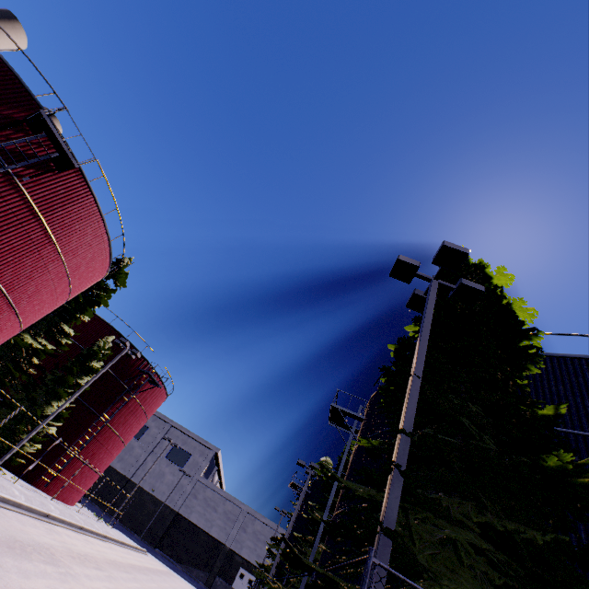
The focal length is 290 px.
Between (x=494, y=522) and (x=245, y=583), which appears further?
(x=245, y=583)

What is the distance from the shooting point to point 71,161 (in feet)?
46.7

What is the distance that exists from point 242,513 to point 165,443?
1860 centimetres

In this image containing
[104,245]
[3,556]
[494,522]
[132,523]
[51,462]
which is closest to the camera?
[494,522]

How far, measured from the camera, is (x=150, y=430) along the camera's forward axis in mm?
55812

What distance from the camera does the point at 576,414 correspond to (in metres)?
8.95

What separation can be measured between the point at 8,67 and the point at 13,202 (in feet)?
20.4

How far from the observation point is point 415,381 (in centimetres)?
595

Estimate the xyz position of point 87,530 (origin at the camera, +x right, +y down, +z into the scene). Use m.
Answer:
(-14.29, 16.33, 20.38)

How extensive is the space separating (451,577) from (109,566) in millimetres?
19818

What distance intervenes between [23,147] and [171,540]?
59.0 meters

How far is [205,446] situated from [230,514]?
38.9 feet

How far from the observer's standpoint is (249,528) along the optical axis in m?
47.7

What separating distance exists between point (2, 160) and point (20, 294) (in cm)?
669

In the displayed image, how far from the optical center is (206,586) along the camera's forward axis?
138ft

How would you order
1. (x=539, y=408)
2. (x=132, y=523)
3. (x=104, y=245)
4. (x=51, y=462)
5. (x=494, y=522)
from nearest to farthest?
(x=494, y=522) < (x=539, y=408) < (x=104, y=245) < (x=51, y=462) < (x=132, y=523)

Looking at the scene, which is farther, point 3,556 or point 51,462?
point 51,462

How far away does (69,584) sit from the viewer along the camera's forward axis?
961 centimetres

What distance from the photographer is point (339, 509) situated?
13.0 m

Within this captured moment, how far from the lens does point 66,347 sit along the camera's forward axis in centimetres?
2431

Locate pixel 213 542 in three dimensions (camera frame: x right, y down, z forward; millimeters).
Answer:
(-13381, 41215, 48938)

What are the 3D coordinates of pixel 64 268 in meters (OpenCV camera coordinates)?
(-13.58, -1.55, 17.42)

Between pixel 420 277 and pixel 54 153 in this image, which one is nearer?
pixel 420 277
